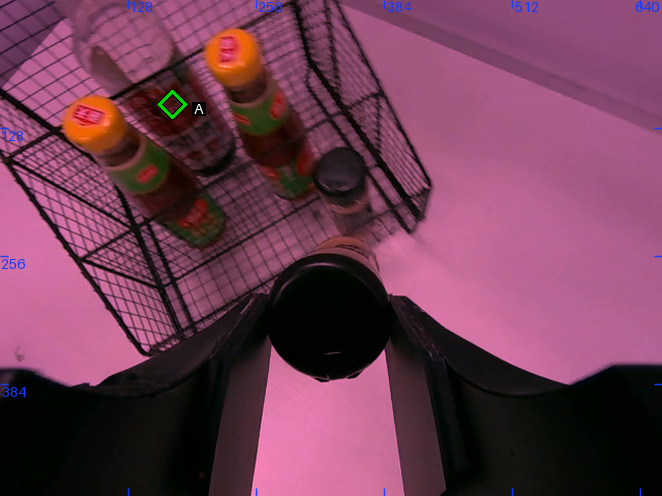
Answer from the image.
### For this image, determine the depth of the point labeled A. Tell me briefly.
Looking through the camera, the point labeled A is about 12.2 inches away.

